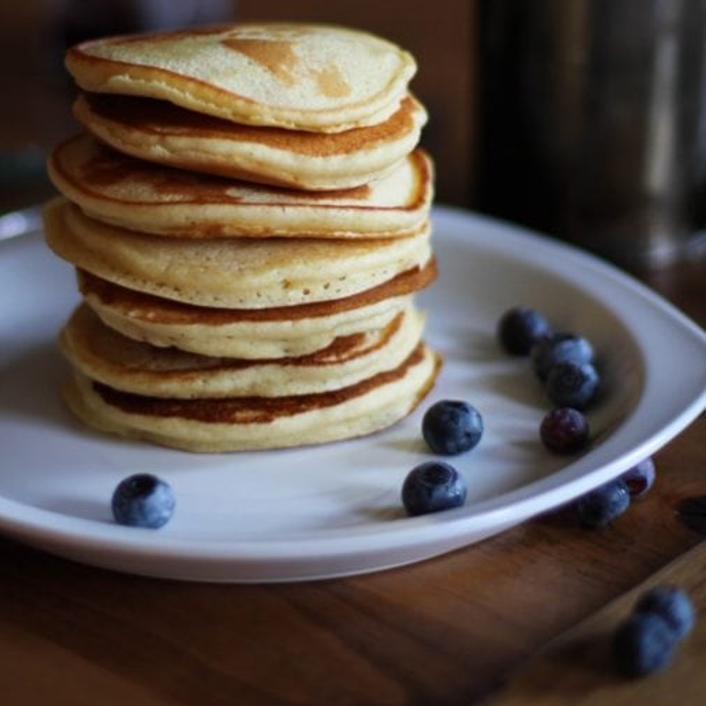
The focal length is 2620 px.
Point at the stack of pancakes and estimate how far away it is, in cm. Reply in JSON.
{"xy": [243, 235], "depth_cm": 62.2}
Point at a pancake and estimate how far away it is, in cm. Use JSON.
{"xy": [229, 263], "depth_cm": 62.6}
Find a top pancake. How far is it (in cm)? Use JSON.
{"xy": [254, 72], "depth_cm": 63.1}
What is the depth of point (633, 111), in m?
0.750
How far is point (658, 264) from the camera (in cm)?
76.4
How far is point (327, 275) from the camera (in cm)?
62.8
